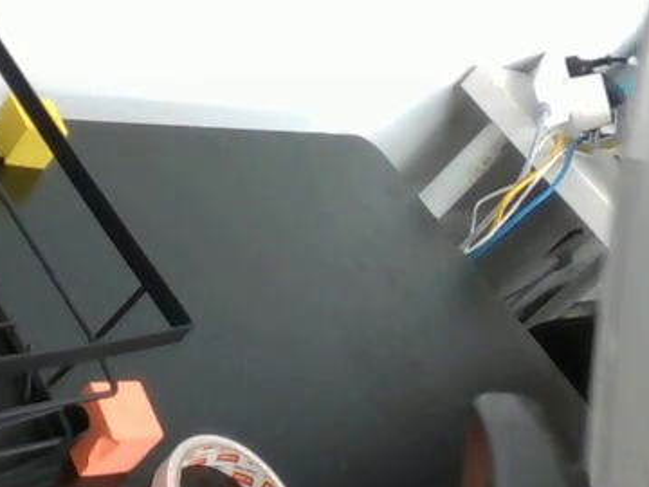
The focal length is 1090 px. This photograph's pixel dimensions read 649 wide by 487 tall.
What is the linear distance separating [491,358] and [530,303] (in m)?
0.576

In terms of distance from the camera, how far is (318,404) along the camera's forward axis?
813mm

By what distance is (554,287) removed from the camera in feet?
5.211

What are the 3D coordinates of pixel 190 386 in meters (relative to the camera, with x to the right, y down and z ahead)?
(-0.091, 0.097, 0.734)

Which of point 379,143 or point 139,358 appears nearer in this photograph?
point 139,358

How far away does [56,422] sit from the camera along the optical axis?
61.5 cm

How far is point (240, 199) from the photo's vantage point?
96.6 cm

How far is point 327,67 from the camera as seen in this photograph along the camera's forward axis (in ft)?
3.724

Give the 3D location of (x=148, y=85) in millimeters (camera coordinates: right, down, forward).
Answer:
(-158, -143, 968)

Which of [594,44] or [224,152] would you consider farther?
[594,44]

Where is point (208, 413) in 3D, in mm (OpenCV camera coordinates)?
(-77, 114, 726)

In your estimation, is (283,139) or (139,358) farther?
(283,139)

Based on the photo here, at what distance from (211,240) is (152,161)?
3.62 inches

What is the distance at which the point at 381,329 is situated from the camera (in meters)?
0.955

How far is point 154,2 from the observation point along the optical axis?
88.5 centimetres

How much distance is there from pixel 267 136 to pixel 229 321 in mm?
325

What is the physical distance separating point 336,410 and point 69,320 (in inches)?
8.80

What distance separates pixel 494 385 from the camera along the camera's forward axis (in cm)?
101.0

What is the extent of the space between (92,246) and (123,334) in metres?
0.085

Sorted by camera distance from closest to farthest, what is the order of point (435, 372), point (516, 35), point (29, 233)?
point (29, 233)
point (435, 372)
point (516, 35)

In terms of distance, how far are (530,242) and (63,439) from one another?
3.380 ft

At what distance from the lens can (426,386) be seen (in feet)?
3.058

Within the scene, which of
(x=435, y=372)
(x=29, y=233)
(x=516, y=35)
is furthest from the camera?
(x=516, y=35)
